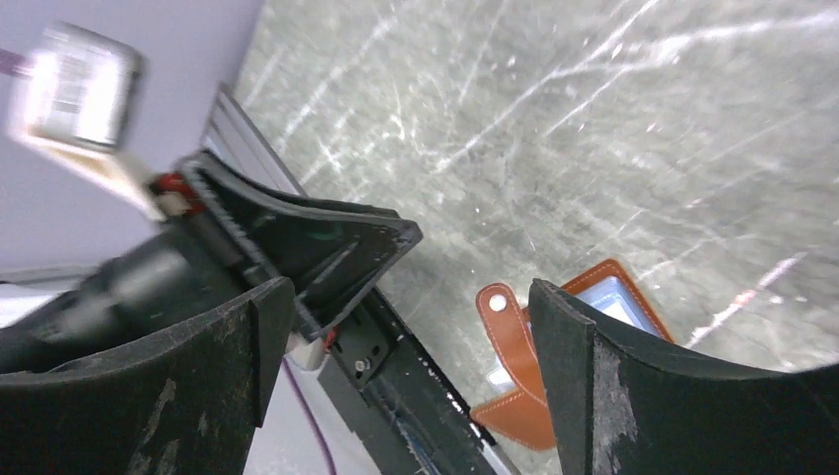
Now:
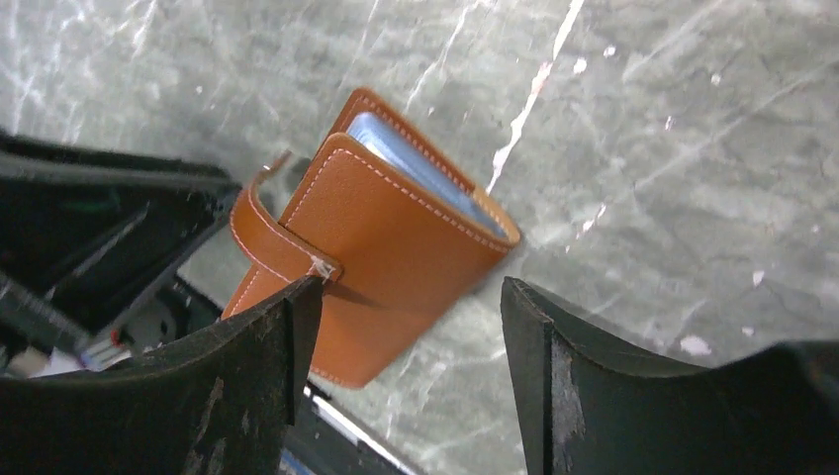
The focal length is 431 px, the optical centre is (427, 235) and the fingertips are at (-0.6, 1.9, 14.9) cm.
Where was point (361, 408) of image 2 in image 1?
[521, 460]
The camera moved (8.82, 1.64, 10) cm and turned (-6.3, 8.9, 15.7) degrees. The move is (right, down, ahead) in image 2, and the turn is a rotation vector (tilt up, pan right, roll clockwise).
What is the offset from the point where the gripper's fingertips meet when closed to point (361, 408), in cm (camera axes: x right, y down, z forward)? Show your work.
Match in image 1: (521, 460)
Lens distortion: small
Without the rotation = (521, 460) rotated by (6.3, -8.9, -15.7) degrees = (497, 376)
Shift in x = 497 − 361 = 136 px
Pixels from centre = 497 − 427 = 70 px
Depth = (focal length × move right − pixels from centre × move ahead) ÷ shift = (431 × 8.82 − 70 × 10) ÷ 136 = (3801.42 − 700) ÷ 136 = 3101.42 ÷ 136 = 22.8 cm
Right of the camera = (x − centre x) × depth ÷ focal length = (361 − 427) × 22.8 ÷ 431 = -3.5 cm
Down from the camera = (y − centre y) × depth ÷ focal length = (408 − 235) × 22.8 ÷ 431 = 9.2 cm
From the fingertips = (right, down, depth) − fingertips = (-3.5, 9.2, 22.8) − (-0.6, 1.9, 14.9) = (-2.9, 7.3, 7.9) cm
Between the fingers? no
